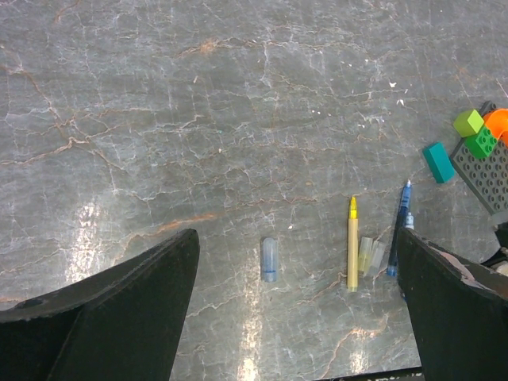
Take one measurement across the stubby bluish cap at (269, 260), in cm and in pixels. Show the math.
Real size ≈ 4.4 cm
Edge pixels: (269, 237), (269, 282)
Size in the image = 282 − 237 = 45 px
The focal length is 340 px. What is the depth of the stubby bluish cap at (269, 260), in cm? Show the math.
Depth = focal length × real size ÷ size in the image = 340 × 4.4 ÷ 45 = 33.2 cm
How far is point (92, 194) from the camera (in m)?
0.288
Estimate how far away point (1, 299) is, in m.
0.258
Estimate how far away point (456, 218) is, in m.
0.465
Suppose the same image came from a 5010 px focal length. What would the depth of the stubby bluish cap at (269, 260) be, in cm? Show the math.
Depth = focal length × real size ÷ size in the image = 5010 × 4.4 ÷ 45 = 489.9 cm
